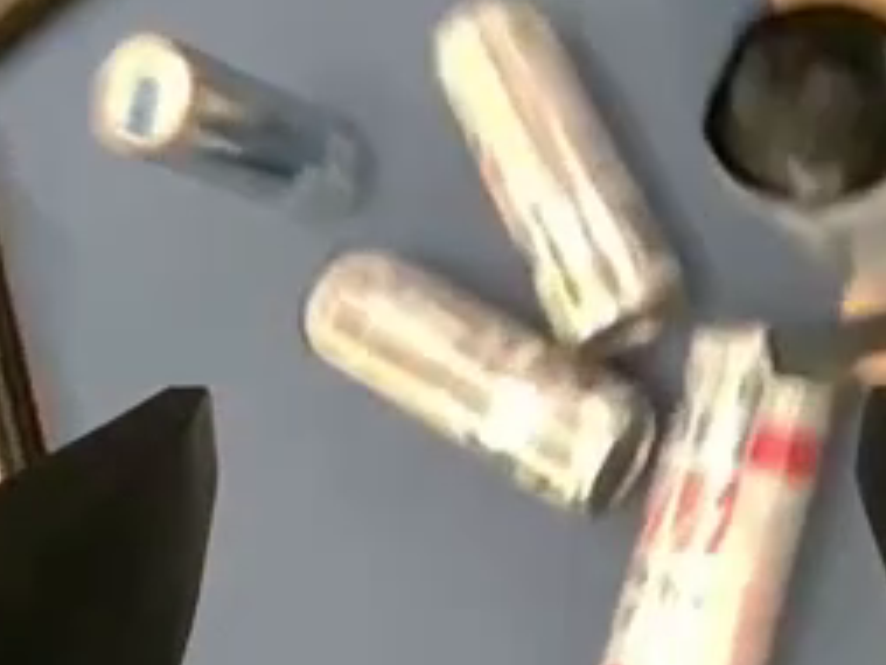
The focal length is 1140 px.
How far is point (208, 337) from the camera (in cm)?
59.9
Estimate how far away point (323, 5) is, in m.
0.604
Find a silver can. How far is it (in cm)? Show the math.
Pixel: (187, 113)
Edge pixels: (213, 178), (248, 79)
Size in pixels = sqrt((248 - 213)^2 + (178 - 79)^2) = 105 px
Physical size: about 4.5 cm
Depth = focal length * physical size / size in pixels = 1140 * 4.5 / 105 = 48.9 cm
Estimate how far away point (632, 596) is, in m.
0.413
